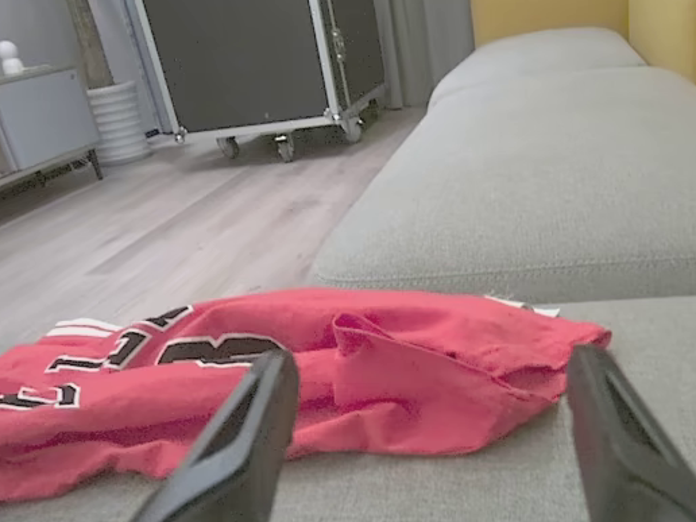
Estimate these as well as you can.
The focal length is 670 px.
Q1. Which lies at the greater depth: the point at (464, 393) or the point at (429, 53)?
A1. the point at (429, 53)

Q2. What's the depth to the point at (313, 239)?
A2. 185.6cm

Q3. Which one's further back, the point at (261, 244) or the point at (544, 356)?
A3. the point at (261, 244)

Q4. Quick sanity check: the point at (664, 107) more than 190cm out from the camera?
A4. nope

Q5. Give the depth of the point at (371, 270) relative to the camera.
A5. 64.0cm

